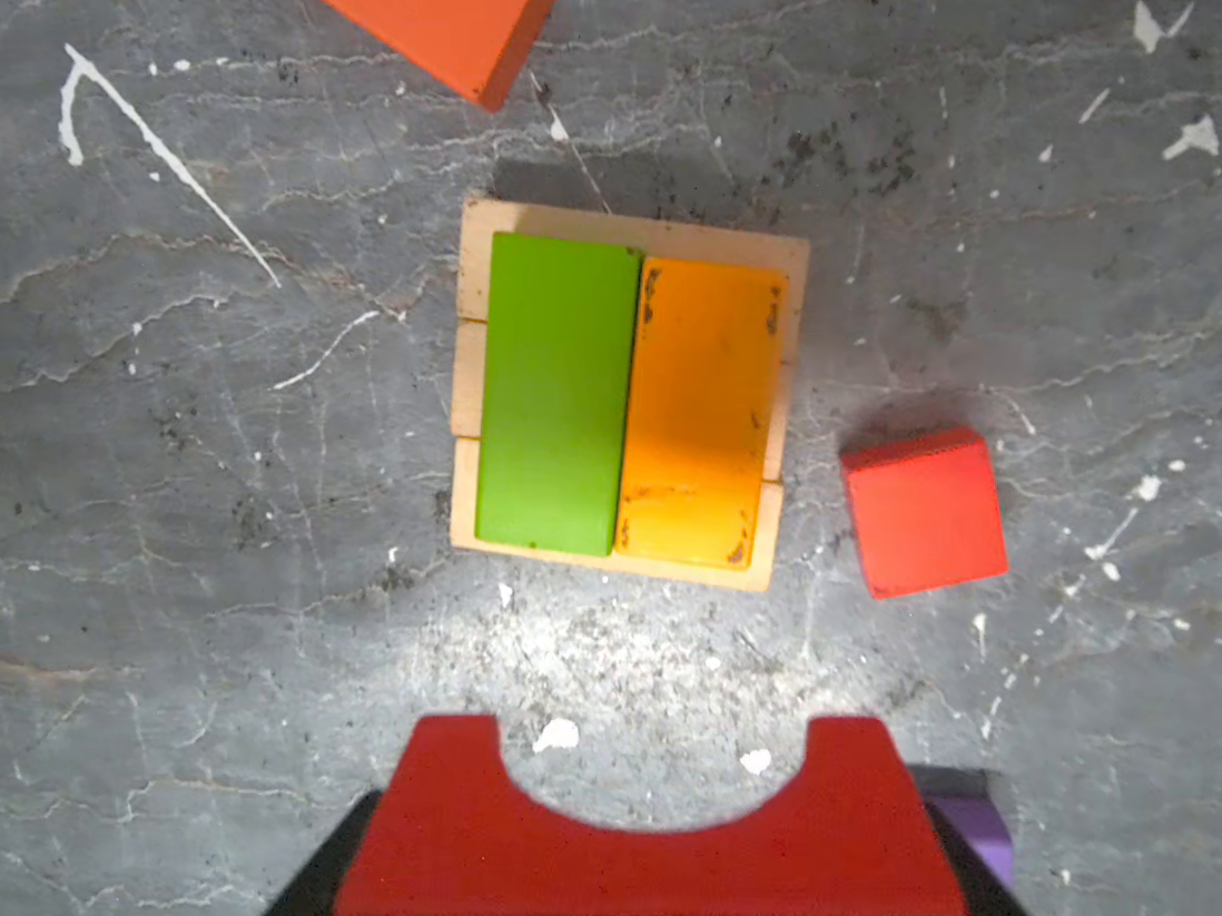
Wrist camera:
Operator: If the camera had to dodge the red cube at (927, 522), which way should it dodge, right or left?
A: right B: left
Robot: B
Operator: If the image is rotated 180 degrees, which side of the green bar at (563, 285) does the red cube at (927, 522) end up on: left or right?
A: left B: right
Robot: A
